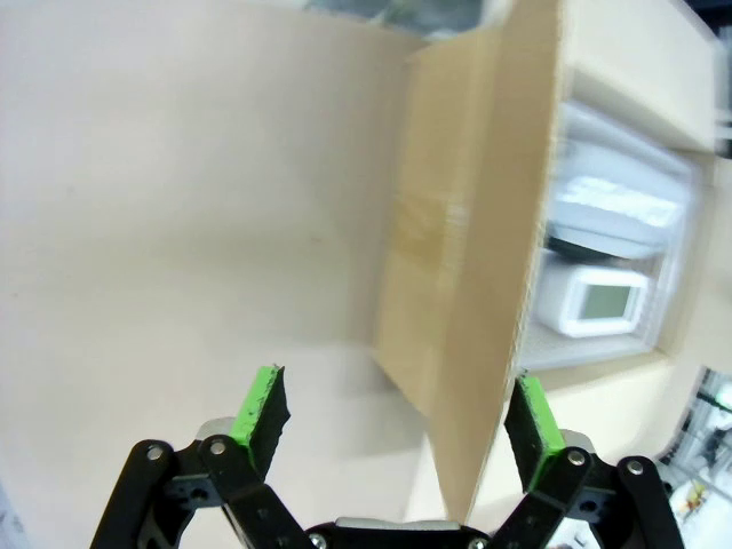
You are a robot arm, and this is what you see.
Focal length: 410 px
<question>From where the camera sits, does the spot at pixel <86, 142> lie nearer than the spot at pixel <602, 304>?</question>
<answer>yes</answer>
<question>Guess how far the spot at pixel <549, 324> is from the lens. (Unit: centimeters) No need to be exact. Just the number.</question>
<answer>38</answer>
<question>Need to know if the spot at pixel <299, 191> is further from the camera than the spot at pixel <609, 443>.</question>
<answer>no</answer>
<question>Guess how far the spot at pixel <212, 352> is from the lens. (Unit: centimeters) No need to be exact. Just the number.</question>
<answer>31</answer>
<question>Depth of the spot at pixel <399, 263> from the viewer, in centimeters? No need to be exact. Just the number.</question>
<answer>31</answer>
